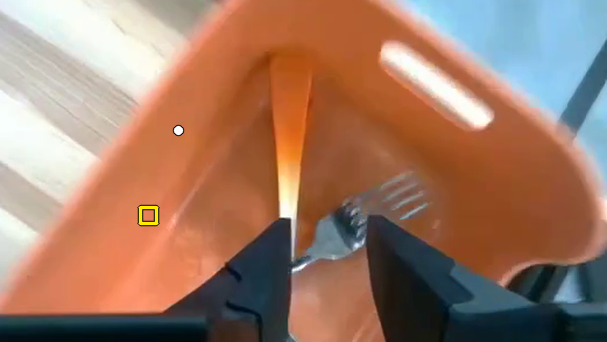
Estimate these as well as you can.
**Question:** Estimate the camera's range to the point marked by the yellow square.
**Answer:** 15.9 centimetres.

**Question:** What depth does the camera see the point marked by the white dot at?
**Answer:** 13.5 centimetres.

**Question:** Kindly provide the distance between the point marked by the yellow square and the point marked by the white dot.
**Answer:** 4.7 centimetres.

